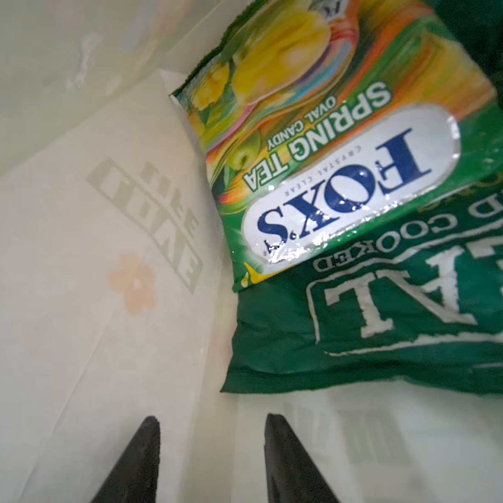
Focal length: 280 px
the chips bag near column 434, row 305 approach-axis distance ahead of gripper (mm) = 27
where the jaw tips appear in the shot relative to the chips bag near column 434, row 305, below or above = below
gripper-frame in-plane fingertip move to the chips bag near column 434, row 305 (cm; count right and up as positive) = (8.5, 2.8)
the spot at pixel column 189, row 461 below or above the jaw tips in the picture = below
